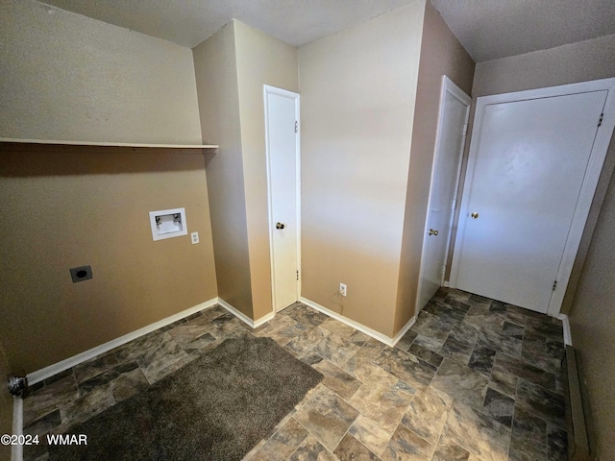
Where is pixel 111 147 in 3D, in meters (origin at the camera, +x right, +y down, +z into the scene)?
(-1.39, -0.59, 1.75)

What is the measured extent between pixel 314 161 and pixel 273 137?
1.38 feet

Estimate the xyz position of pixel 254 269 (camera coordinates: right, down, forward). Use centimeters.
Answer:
(-47, 35, 218)

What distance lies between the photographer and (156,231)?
7.01 ft

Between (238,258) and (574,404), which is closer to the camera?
(574,404)

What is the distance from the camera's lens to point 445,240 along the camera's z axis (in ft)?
9.11

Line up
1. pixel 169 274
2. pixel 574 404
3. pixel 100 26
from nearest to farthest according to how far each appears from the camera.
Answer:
1. pixel 574 404
2. pixel 100 26
3. pixel 169 274

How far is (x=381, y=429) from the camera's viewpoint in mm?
1406

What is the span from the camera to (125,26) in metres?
1.75

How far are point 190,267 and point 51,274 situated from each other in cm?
95

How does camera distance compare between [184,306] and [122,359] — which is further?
[184,306]

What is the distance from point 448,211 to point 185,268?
2772mm

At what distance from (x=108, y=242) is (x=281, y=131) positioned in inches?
64.8

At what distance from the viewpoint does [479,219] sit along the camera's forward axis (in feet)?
8.73

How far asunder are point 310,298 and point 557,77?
117 inches

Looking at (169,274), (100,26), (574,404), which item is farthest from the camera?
(169,274)

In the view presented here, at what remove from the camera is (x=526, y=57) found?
7.20 feet

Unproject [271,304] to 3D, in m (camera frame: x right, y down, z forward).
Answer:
(-0.35, 0.73, 2.41)

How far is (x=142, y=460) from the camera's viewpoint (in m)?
1.25

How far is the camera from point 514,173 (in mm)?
2404

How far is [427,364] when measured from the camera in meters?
1.86

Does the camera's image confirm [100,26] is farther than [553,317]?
No

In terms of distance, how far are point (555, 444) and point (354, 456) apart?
110 centimetres
